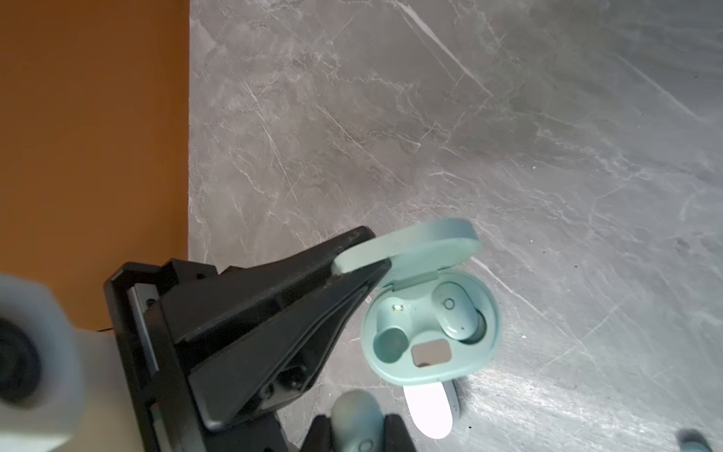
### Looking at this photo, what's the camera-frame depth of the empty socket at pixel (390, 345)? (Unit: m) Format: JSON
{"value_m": 0.141}

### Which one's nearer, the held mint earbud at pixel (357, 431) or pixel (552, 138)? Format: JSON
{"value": "held mint earbud at pixel (357, 431)"}

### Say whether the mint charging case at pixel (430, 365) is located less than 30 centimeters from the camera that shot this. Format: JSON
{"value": true}

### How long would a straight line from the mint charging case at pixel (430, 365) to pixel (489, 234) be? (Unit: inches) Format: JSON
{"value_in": 6.6}

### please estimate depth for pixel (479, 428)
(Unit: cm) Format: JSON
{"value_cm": 27.7}

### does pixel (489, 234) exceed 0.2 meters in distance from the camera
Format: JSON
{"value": true}

